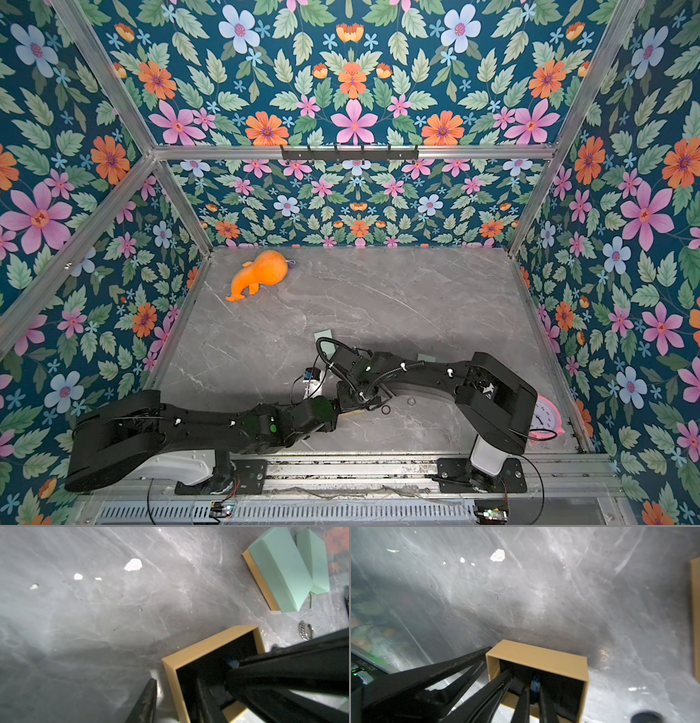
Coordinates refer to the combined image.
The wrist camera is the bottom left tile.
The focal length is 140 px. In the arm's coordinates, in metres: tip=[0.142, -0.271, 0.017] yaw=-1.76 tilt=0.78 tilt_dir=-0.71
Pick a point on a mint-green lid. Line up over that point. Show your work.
Mint-green lid: at (282, 567)
Where the gripper would land: (178, 685)
Gap right in the picture ≈ 0.106 m
Gap up in the picture ≈ 0.094 m
Picture right, in the arm's axes = (cos(yaw), sin(yaw)) = (cos(-1.76), sin(-1.76)) = (-0.188, -0.982)
Picture up, in the arm's axes = (-sin(yaw), cos(yaw)) = (0.982, -0.188)
Move = gap right × picture right + gap up × picture up = 0.106 × (-0.188, -0.982) + 0.094 × (0.982, -0.188) = (0.072, -0.122) m
Goal = tip + move = (0.142, -0.271) + (0.072, -0.122) = (0.214, -0.393) m
Distance to move = √(0.072² + (-0.122)²) = 0.142 m
Lined up before moving (within 0.02 m)? 0.142 ≥ 0.02, so no
